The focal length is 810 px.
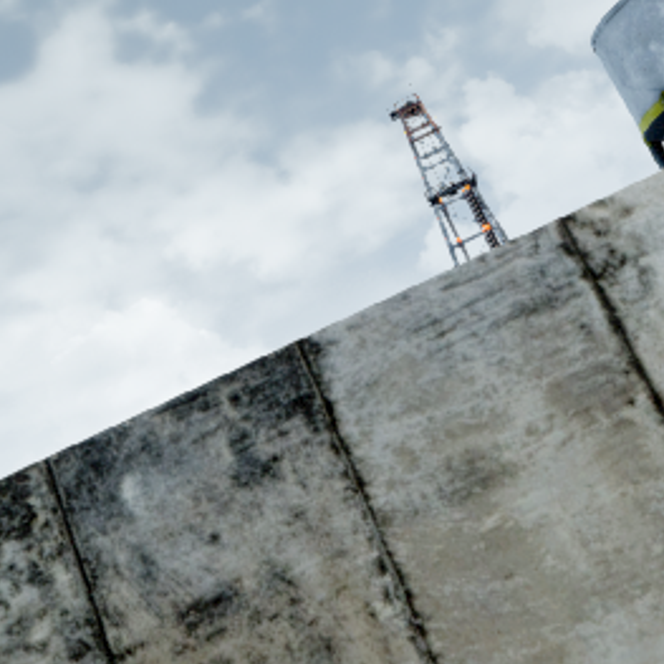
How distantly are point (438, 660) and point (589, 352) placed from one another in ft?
4.38

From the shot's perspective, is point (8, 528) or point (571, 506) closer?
point (571, 506)

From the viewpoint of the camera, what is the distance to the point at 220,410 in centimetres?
346

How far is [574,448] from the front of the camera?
315 cm

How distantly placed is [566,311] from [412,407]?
733mm

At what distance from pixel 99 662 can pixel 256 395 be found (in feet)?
4.17

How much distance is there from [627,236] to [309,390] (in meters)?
1.45

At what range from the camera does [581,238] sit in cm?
326

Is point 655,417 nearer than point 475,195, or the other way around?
point 655,417

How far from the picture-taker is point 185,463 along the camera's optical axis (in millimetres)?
3460

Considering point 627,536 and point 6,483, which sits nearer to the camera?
point 627,536

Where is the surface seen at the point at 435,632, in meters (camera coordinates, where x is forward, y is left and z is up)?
(3.16, -0.40, -1.16)

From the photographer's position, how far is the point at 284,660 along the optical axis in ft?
10.7

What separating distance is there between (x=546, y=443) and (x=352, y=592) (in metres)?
0.97

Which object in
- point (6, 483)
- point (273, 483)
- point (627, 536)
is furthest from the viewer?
point (6, 483)

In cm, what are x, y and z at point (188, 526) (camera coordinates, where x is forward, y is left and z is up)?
(342, 60, -81)

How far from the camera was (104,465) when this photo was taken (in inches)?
139

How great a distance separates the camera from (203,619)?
335cm

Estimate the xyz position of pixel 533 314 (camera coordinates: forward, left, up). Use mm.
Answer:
(3258, -821, 71)

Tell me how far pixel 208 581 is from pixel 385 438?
0.94 metres

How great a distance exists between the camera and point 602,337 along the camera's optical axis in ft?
10.5

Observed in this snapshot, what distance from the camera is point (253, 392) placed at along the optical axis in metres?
3.44

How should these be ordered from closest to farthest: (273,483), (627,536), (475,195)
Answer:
(627,536)
(273,483)
(475,195)
